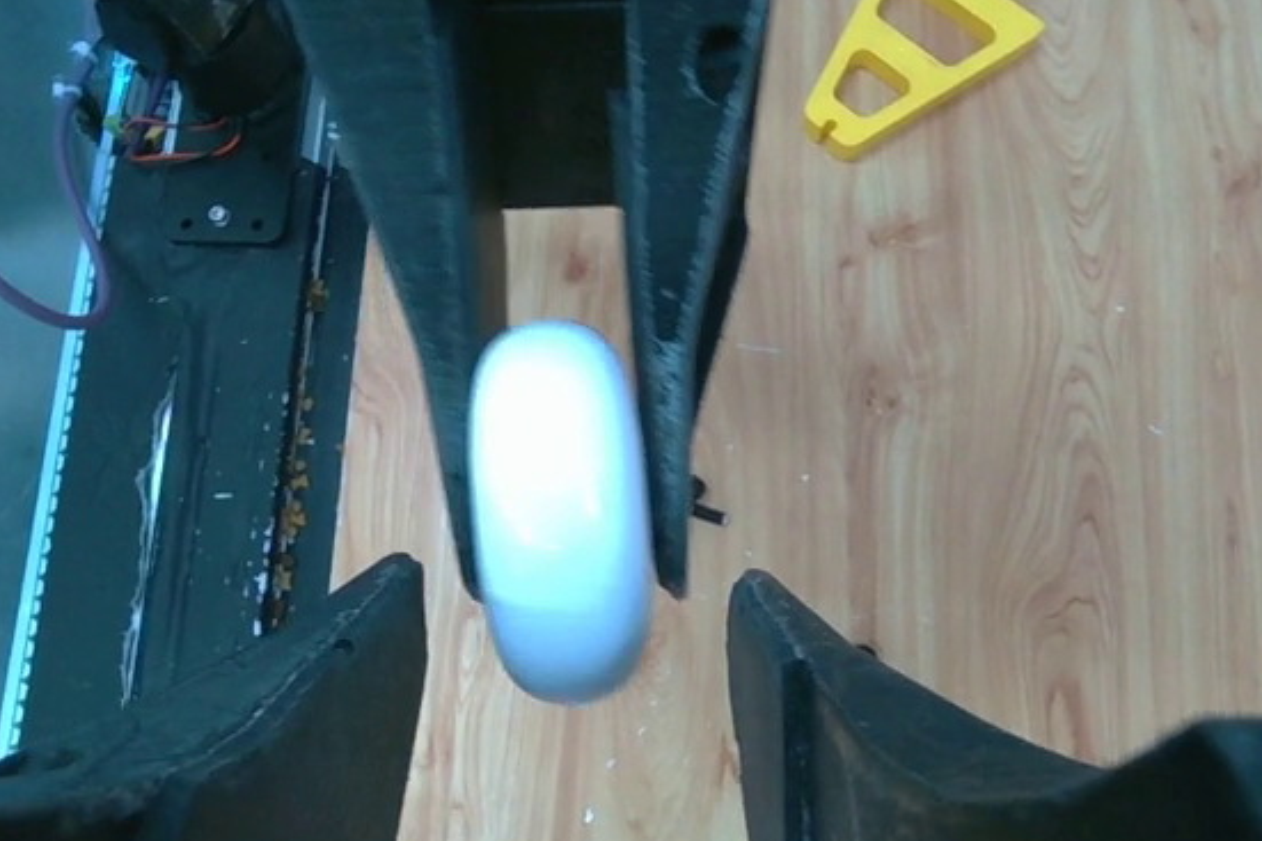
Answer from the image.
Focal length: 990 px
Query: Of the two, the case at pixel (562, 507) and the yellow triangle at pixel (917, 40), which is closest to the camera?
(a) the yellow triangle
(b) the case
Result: (b)
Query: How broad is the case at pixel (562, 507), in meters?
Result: 0.023 m.
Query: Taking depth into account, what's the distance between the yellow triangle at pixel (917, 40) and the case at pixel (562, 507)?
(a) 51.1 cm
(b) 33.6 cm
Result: (a)
